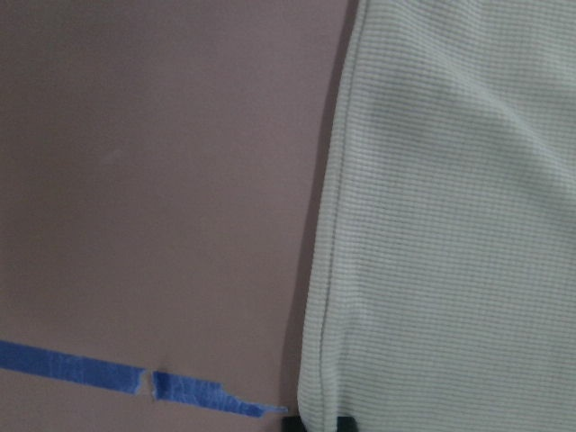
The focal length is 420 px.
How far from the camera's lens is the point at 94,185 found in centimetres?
14.9

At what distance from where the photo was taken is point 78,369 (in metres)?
0.151

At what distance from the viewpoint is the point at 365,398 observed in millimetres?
156

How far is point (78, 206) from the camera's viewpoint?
14.9 cm

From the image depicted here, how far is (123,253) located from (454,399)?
13.4 cm

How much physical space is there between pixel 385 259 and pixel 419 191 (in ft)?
0.092

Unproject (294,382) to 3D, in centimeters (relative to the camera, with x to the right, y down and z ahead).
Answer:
(0.2, 6.0, 15.5)

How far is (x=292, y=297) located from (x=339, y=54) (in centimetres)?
8.9

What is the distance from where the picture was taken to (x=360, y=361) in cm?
15.4

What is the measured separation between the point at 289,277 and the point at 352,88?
0.235ft

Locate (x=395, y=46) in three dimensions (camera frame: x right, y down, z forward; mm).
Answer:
(38, -61, 148)

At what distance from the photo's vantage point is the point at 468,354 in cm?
15.6

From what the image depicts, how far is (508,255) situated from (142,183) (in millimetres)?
136

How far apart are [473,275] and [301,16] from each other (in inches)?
4.45

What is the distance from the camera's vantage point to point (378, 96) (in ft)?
0.490

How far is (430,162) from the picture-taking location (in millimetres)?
153

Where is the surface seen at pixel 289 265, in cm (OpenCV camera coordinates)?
(0.0, 1.7, 15.3)

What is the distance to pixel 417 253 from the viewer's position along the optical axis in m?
0.154
